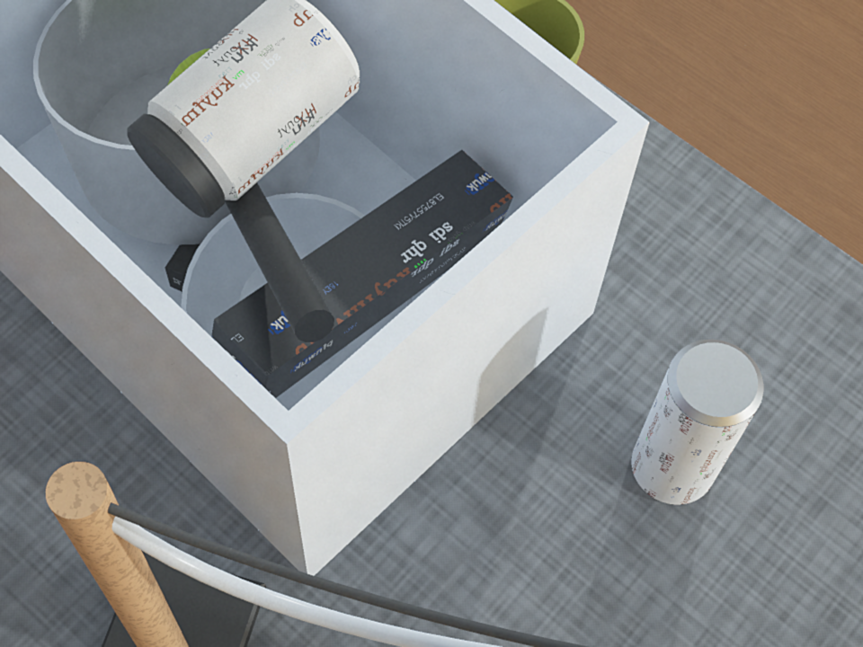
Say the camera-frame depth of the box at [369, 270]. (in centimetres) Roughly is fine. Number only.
80
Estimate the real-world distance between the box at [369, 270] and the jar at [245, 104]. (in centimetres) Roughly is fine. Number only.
12
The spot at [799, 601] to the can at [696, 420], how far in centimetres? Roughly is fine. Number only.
17
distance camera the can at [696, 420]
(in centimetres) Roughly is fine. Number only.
76
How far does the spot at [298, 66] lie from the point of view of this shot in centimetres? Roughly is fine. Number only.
76
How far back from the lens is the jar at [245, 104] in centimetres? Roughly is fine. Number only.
75
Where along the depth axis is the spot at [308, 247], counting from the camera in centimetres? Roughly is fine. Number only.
90
